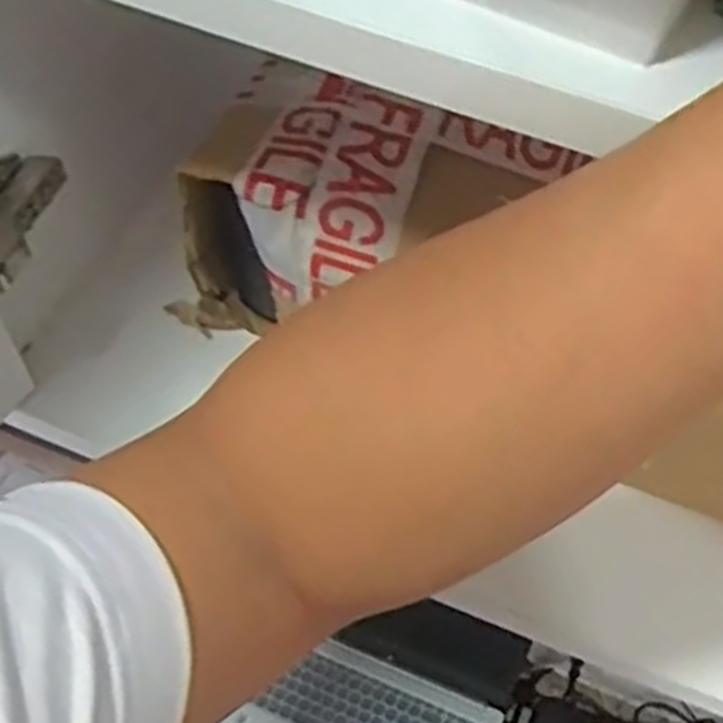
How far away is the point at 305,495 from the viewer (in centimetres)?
29.1

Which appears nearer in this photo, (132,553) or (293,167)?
(132,553)

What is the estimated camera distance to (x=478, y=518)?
0.935ft

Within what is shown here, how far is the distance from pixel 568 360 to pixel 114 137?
37.7cm

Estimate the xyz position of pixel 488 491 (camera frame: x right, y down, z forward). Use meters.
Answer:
(0.036, 0.036, 0.278)

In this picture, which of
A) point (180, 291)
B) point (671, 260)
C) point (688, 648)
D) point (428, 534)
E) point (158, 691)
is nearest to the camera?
point (671, 260)

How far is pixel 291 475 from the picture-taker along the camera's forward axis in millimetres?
292

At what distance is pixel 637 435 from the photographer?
261 millimetres

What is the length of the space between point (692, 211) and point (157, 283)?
17.31 inches

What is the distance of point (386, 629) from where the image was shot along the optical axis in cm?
145.8

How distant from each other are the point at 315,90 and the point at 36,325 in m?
0.22

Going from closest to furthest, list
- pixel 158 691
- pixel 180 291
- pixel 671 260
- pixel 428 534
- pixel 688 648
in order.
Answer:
pixel 671 260 < pixel 158 691 < pixel 428 534 < pixel 688 648 < pixel 180 291

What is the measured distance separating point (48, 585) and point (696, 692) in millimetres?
354

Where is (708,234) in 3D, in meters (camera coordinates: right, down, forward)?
(0.078, -0.029, 0.221)

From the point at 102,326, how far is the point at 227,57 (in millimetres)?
180

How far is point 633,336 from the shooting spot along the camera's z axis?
238 mm

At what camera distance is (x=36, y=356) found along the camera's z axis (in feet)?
2.01

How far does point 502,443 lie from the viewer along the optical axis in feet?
0.87

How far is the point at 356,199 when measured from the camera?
498 millimetres

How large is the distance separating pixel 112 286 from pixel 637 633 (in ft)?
1.20

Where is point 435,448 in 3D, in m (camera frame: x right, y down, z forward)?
(0.020, 0.024, 0.272)

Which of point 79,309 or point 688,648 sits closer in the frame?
point 688,648

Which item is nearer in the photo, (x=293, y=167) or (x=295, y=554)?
(x=295, y=554)
